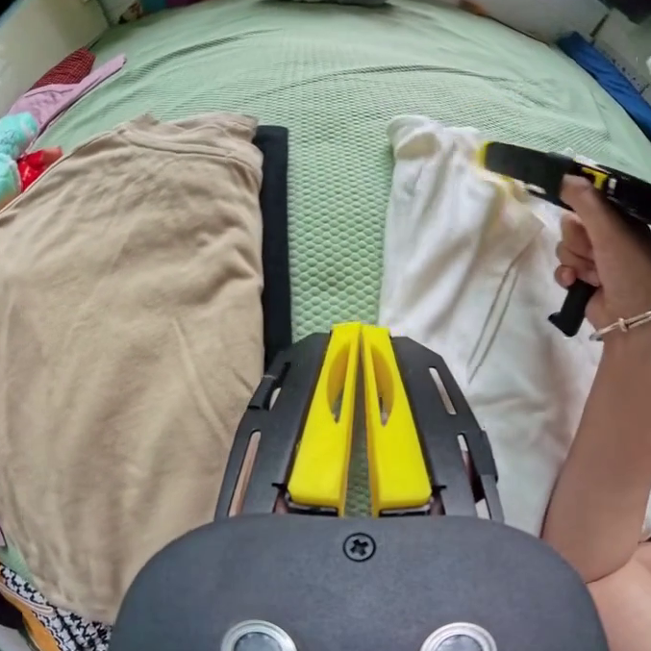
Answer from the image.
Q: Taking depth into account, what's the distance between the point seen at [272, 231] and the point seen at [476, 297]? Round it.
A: Estimated: 0.19m.
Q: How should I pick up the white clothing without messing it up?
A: Support it from underneath and lift it gently
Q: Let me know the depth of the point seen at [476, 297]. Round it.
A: Looks like 0.23m.
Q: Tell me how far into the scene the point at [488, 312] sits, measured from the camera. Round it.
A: 0.23m, roughly.
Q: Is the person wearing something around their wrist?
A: Yes, a bracelet
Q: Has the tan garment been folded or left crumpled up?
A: Folded
